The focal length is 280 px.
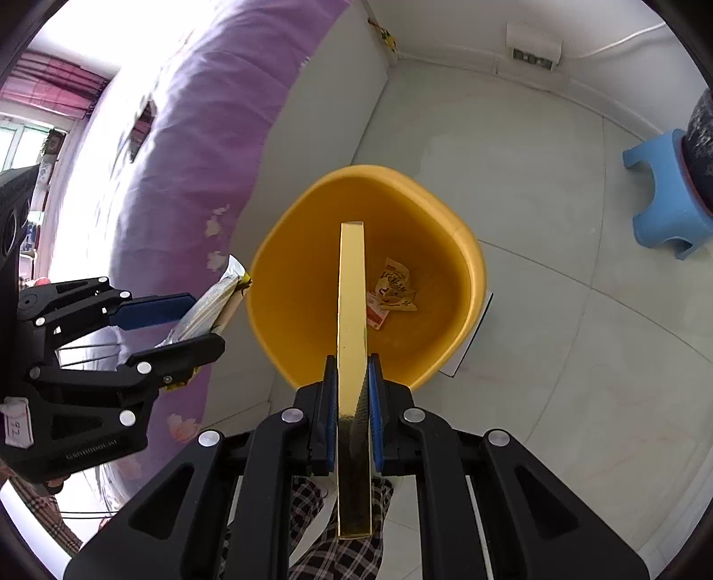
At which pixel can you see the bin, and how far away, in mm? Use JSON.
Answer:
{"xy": [472, 267], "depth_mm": 206}

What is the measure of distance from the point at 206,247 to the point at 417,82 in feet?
2.35

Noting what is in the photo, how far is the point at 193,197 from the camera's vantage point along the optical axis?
0.877 feet

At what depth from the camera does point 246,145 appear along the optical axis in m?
0.29

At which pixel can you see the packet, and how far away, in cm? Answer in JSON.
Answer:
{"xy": [214, 299], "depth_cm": 13.1}

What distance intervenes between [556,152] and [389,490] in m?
0.91

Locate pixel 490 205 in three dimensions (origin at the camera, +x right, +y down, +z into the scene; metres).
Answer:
(0.303, -0.196, 0.541)

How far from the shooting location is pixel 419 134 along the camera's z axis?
0.60m

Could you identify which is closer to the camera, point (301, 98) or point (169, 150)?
point (169, 150)

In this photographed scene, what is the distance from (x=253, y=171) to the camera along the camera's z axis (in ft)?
1.02

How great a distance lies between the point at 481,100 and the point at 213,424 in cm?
104.0

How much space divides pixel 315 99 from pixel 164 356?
52.2cm

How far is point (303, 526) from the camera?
0.46 m

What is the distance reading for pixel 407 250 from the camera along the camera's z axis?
42.7 cm

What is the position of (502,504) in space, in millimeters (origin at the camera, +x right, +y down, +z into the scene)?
(35, 49, 43)

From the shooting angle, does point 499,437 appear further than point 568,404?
No

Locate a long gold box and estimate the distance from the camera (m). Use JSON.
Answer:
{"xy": [351, 312], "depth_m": 0.121}

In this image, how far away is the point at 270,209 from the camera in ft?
1.53

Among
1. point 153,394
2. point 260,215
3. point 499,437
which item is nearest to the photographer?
point 499,437

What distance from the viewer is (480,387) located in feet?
1.75
